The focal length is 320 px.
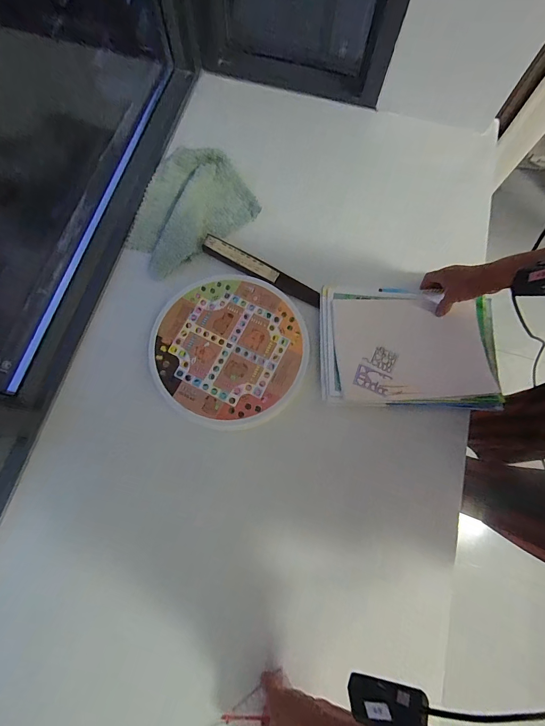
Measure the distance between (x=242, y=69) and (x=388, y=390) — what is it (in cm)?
80.1

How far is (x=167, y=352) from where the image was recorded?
0.559 metres

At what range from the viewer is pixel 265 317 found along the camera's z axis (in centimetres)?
58.0

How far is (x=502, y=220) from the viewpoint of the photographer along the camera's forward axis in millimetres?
1483

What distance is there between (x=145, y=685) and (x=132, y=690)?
3.6cm

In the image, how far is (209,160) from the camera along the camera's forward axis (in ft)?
2.167

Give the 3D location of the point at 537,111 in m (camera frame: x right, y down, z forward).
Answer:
(0.619, -0.589, 0.753)

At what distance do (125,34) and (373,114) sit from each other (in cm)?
69.8

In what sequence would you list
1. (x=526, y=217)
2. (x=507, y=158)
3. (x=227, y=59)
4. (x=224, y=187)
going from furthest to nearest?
1. (x=526, y=217)
2. (x=507, y=158)
3. (x=227, y=59)
4. (x=224, y=187)

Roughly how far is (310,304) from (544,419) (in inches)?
19.66

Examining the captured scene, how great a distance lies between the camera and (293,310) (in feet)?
1.912

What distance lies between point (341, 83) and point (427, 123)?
0.725ft

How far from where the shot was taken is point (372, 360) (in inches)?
21.64

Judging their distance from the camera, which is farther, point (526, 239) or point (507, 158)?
point (526, 239)

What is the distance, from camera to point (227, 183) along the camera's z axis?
2.160ft

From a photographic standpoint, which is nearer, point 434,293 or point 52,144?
point 434,293

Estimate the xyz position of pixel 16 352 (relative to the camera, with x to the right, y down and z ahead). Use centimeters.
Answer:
(-48.5, -2.1, 61.1)

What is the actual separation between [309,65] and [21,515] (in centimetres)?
105.7

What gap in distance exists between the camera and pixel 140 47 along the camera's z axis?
0.896 m

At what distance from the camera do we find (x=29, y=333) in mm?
621

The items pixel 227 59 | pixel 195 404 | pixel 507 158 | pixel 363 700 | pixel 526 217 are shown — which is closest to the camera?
pixel 363 700

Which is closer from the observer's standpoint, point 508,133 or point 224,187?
point 224,187

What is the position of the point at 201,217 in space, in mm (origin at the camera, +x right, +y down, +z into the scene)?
(-142, -292, 647)
